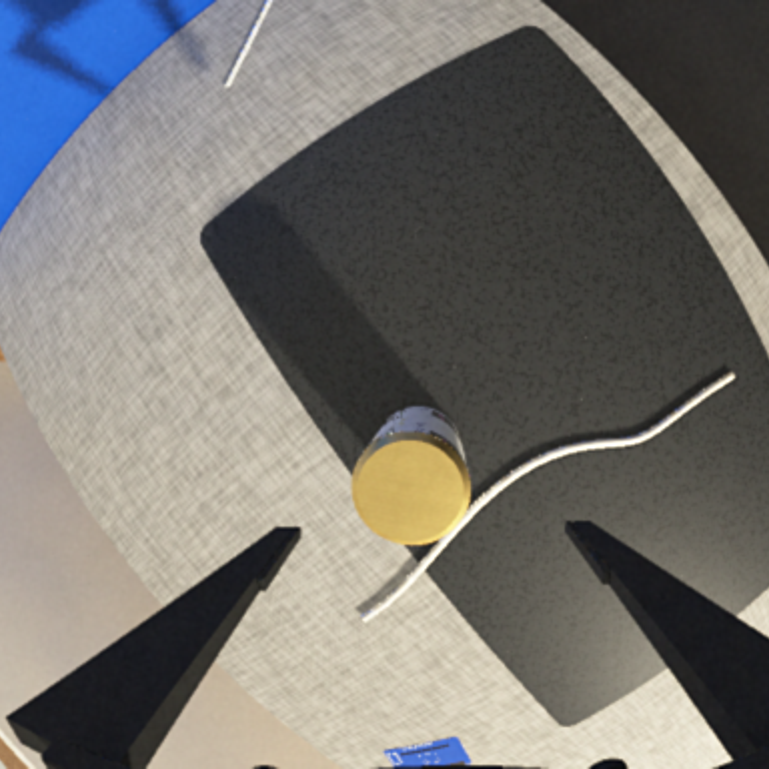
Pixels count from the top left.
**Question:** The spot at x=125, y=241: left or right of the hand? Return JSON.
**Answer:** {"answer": "left"}

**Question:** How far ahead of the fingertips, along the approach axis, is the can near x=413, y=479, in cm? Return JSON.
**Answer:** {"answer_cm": 9.0}

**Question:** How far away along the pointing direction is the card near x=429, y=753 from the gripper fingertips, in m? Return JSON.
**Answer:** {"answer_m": 0.208}

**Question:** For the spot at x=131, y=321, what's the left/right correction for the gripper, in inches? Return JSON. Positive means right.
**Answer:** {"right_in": -11.0}

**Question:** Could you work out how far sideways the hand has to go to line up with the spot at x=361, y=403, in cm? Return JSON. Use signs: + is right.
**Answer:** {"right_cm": -5.6}

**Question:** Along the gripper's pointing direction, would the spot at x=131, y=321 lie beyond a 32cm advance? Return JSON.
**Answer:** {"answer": false}

